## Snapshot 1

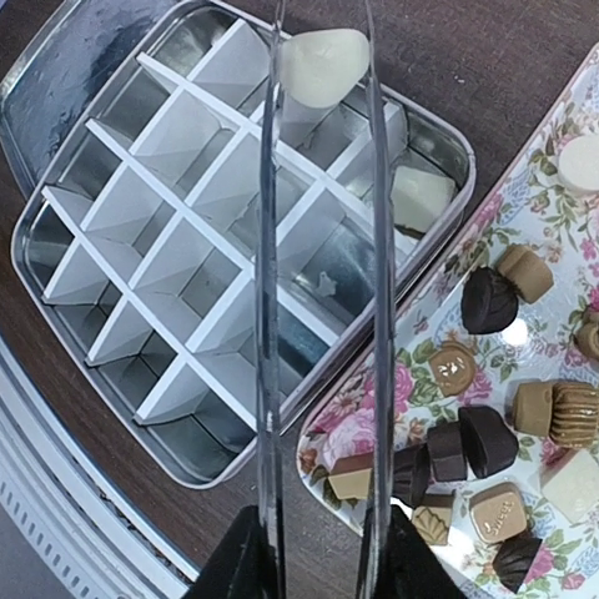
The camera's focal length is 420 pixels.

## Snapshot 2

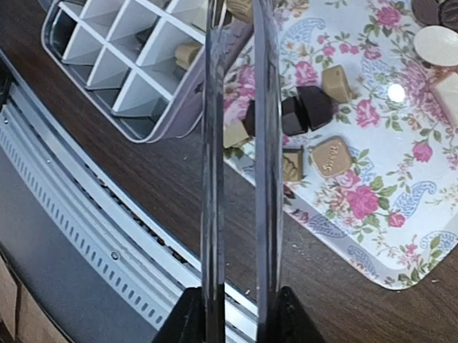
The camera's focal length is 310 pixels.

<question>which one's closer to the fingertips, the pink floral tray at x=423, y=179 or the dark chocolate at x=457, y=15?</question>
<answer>pink floral tray</answer>
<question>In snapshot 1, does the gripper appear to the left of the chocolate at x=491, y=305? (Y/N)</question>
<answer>Y</answer>
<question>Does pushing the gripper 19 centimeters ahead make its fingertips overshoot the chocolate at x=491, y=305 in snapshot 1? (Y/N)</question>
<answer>Y</answer>
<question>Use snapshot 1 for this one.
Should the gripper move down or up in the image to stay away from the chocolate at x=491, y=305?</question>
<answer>down</answer>
